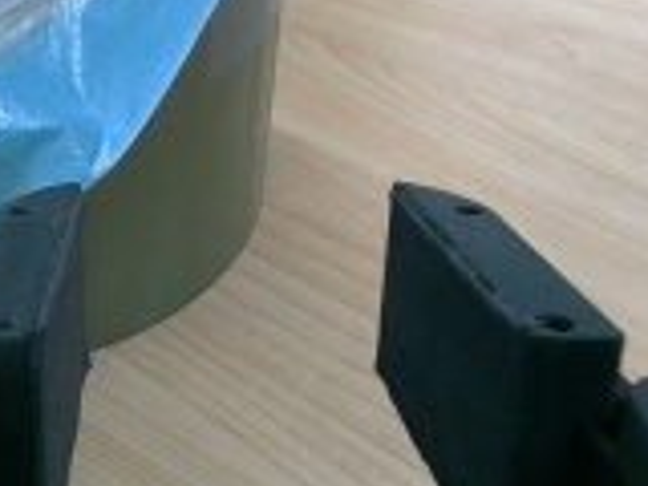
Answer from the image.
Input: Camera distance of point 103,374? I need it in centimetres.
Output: approx. 23.0cm
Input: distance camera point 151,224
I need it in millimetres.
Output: approx. 235mm
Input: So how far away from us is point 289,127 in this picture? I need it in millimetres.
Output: approx. 325mm
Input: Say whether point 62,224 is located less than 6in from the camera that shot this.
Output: yes
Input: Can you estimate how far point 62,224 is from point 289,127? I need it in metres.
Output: approx. 0.237m
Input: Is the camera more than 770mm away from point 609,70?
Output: no
